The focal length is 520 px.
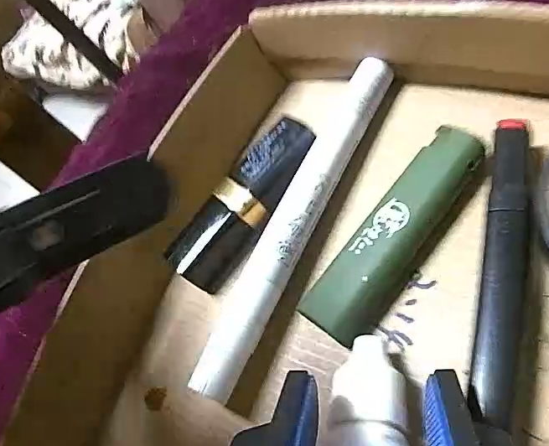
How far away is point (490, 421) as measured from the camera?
0.110 m

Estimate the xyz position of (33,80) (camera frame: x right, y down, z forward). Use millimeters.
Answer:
(-1142, -659, 2168)

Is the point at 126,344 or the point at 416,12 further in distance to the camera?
the point at 126,344

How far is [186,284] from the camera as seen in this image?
20.6 cm

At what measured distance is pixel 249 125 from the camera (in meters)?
0.233

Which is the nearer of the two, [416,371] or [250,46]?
[416,371]

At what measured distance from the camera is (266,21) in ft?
0.709

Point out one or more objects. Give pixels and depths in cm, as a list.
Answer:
- tray [503,34]: 15.3 cm
- green lighter [395,239]: 15.0 cm
- black marker [501,264]: 12.8 cm

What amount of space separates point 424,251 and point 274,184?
63mm

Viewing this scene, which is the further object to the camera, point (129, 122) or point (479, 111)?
point (129, 122)

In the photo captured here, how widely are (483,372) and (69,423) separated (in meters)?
0.158

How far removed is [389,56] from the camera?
19.4 cm

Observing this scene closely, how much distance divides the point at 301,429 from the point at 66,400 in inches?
5.11

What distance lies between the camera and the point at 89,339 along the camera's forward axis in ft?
0.629

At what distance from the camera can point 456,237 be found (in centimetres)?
15.3

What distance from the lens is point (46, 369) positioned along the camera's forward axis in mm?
181

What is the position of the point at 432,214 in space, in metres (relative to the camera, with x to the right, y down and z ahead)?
(0.048, -0.003, 0.152)

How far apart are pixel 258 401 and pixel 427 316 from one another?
61 mm
